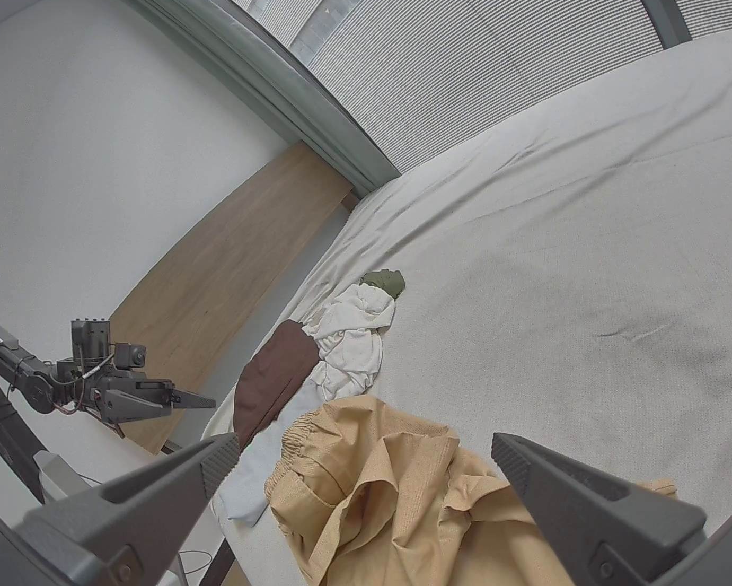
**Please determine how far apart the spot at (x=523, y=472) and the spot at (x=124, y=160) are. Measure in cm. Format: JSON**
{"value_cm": 141.7}

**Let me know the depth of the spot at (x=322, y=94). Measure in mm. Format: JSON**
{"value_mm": 1154}

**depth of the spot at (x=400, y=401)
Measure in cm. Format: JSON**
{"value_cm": 36.7}

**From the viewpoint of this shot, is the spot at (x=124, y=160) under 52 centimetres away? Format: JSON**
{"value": false}

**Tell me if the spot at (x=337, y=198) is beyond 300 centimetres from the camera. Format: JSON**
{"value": false}

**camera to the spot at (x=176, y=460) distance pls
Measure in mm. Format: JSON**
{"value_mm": 60}

